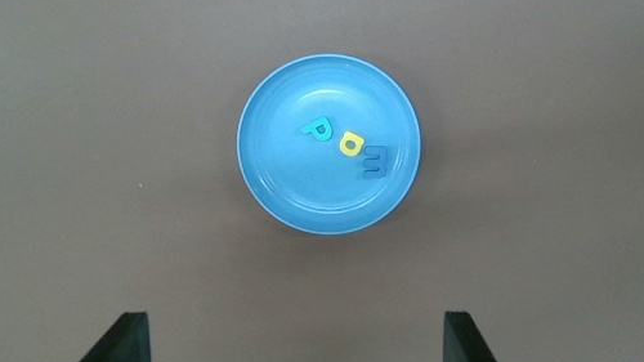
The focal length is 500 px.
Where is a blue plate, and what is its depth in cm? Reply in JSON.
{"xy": [330, 132], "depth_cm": 55.0}
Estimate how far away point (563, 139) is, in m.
0.56
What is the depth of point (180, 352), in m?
0.60
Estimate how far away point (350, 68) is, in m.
0.54
